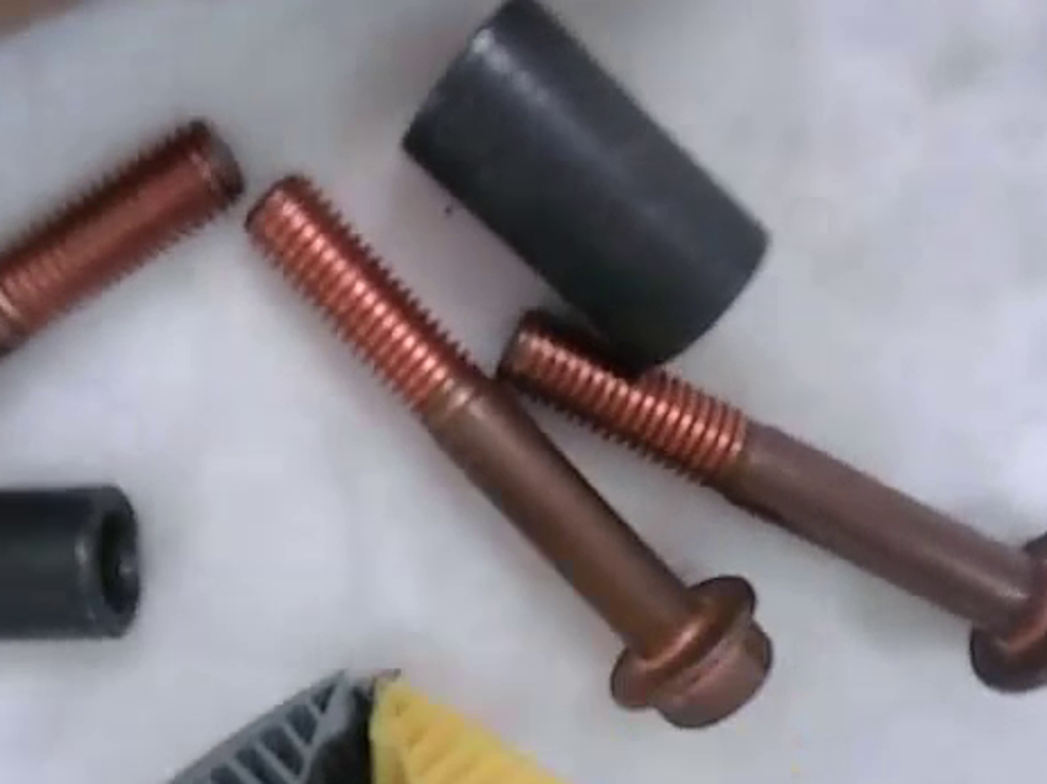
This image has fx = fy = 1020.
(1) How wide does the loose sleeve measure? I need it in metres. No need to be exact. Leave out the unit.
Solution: 0.02
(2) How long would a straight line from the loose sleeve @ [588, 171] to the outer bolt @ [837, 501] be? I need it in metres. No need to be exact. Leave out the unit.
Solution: 0.05
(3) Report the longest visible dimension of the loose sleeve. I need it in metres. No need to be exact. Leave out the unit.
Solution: 0.04
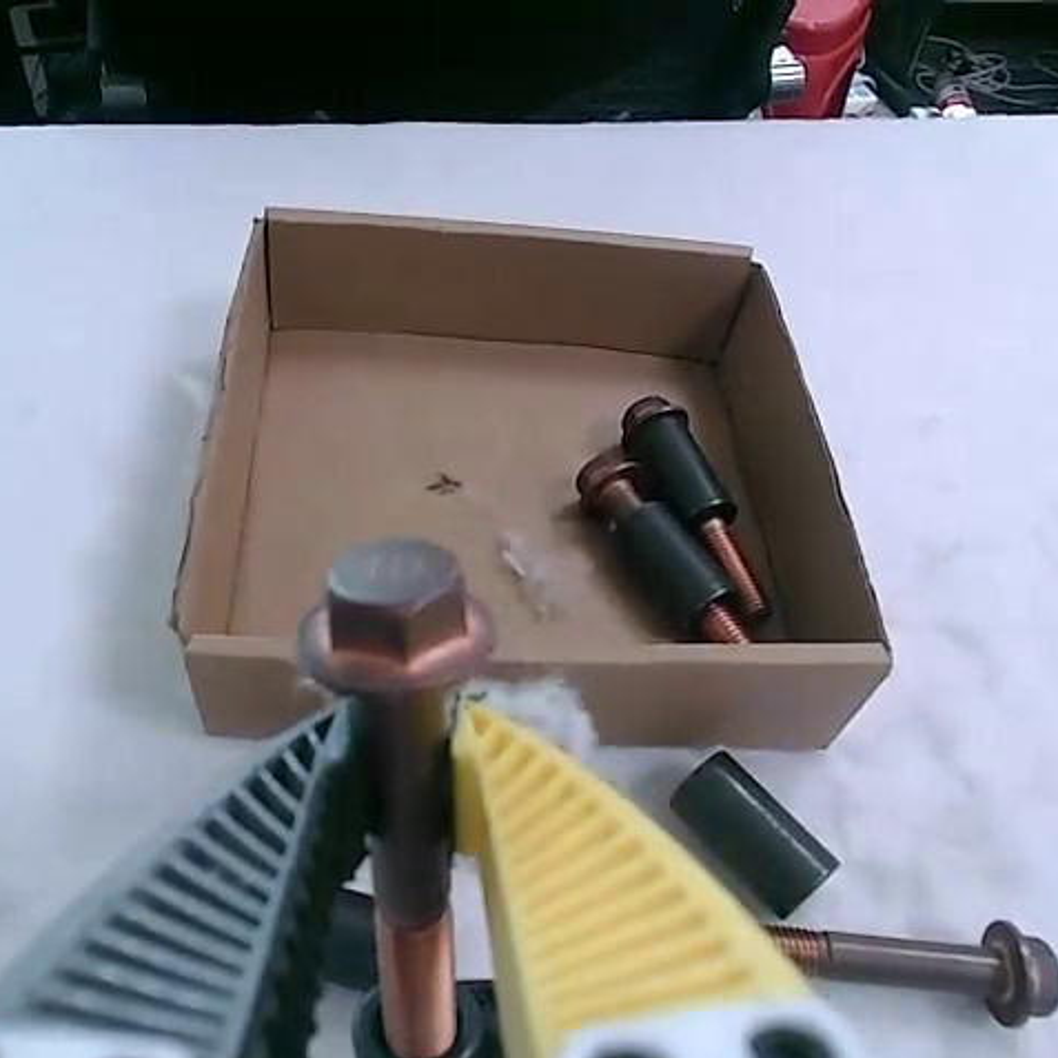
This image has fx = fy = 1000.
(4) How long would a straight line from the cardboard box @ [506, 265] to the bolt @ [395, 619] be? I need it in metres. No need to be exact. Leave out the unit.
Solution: 0.24
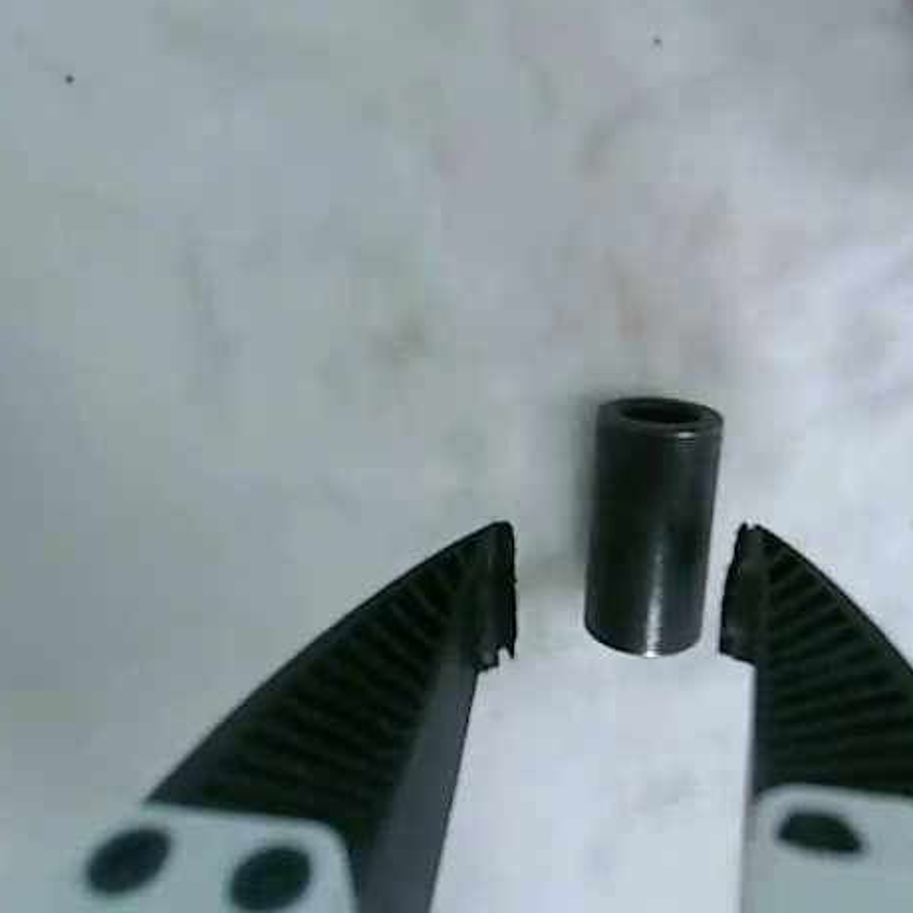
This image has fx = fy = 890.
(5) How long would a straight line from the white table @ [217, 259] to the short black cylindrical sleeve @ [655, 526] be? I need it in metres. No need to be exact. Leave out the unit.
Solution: 0.07
